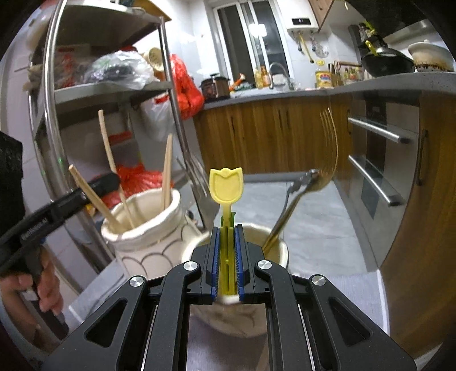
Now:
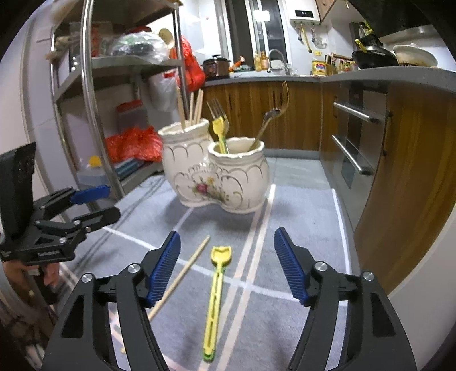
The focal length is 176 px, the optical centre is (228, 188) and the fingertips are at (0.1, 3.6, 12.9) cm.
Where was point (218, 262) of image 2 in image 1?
out of view
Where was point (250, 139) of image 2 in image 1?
[265, 228]
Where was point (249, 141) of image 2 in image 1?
[263, 234]
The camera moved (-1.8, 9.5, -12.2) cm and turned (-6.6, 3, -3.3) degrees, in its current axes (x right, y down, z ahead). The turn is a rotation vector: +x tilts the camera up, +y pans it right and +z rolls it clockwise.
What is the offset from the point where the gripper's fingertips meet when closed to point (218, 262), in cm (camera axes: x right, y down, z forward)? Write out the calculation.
In image 1: out of view, so can't triangulate
Depth ≈ 19.1 cm
Right of the camera ≈ -1.2 cm
Down from the camera ≈ 8.5 cm
From the fingertips = (right, down, depth) - fingertips = (-1.2, 8.5, 19.1) - (0.1, 3.6, 12.9) = (-1.3, 4.9, 6.2) cm
Would closing now pinch that exact spot? no
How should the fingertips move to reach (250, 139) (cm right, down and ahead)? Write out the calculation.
In image 1: (265, 228)
Lens distortion: small
Without the rotation = (265, 228) rotated by (6.6, -3, 3.3) degrees = (253, 209)
Parallax in y = 209 - 139 = 70 px
Pixels from centre = 209 - 188 = 21 px
Depth = (focal length × move down - pixels from centre × move ahead) / parallax = (176 × 9.5 - 21 × (-12.2)) / 70 = (1672 - (-256.2)) / 70 = 1928.2 / 70 = 27.5 cm
Right of the camera ≈ 3.6 cm
Down from the camera ≈ -8.0 cm
From the fingertips = (right, down, depth) - fingertips = (3.6, -8.0, 27.5) - (0.1, 3.6, 12.9) = (3.5, -11.6, 14.6) cm
Would closing now pinch that exact spot? no
